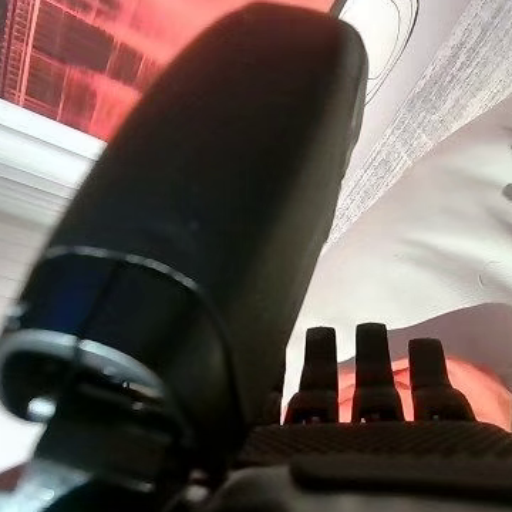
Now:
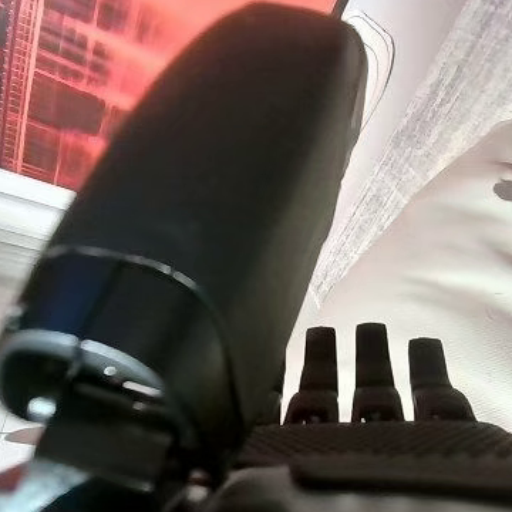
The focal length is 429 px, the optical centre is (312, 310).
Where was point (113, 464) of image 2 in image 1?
on the gripper
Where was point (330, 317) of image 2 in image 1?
[326, 275]
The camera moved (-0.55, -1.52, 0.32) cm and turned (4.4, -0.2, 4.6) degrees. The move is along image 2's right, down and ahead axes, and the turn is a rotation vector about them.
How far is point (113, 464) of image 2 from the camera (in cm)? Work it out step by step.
Match in image 1: it moves with the camera, so can't triangulate
Depth ≈ 5.2 cm
